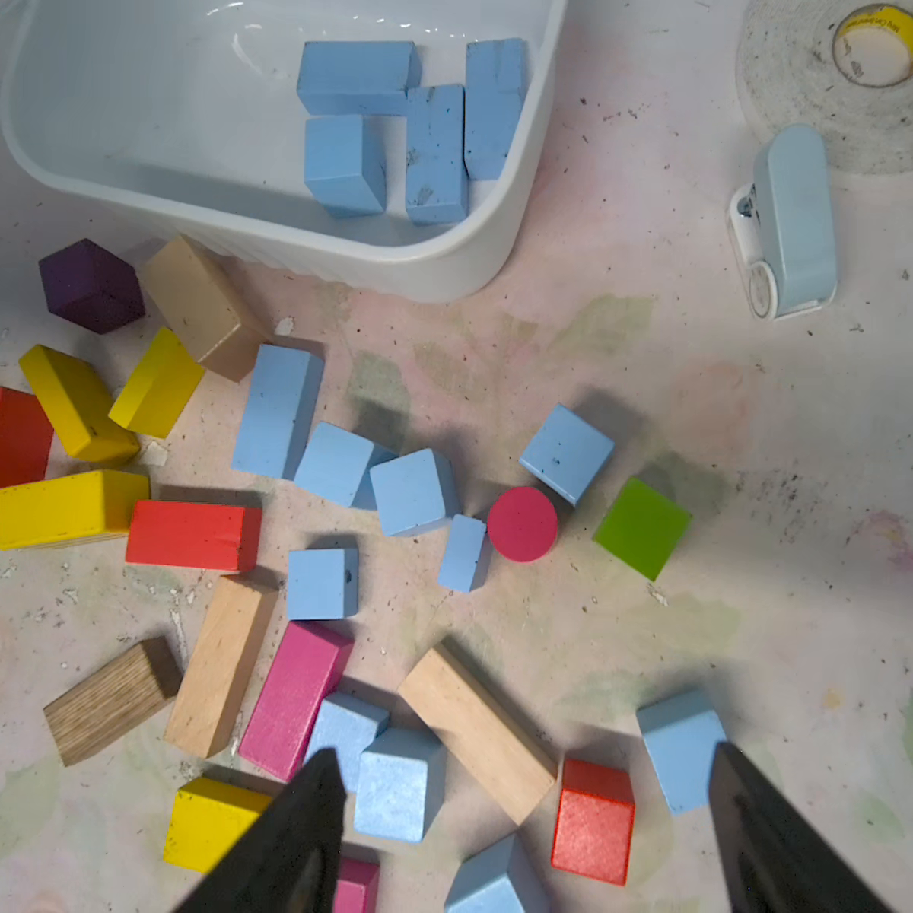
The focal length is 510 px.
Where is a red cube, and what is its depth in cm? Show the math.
Position in the image: (599, 806)
Opposite edges: (557, 816), (632, 826)
Apparent span = √((632 - 557)² + (826 - 816)²) = 76 px
Real span ≈ 2.9 cm
Distance = focal length × real span / apparent span = 510 × 2.9 / 76 = 19.5 cm
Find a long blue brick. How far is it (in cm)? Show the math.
Position in the image: (289, 369)
Opposite edges: (263, 475), (293, 349)
Apparent span = √((293 - 263)² + (475 - 349)²) = 130 px
Real span ≈ 6.1 cm
Distance = focal length × real span / apparent span = 510 × 6.1 / 130 = 23.9 cm
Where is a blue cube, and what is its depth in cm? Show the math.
Position in the image: (680, 724)
Opposite edges: (652, 763), (726, 738)
Apparent span = √((726 - 652)² + (763 - 738)²) = 78 px
Real span ≈ 3.0 cm
Distance = focal length × real span / apparent span = 510 × 3.0 / 78 = 19.6 cm
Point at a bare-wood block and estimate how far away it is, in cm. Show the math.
Position in the image: (117, 698)
Opposite edges: (94, 673), (132, 728)
Apparent span = √((132 - 94)² + (728 - 673)²) = 67 px
Real span ≈ 3.2 cm
Distance = focal length × real span / apparent span = 510 × 3.2 / 67 = 24.4 cm
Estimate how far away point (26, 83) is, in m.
0.238
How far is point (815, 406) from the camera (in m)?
0.237
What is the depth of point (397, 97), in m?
0.270
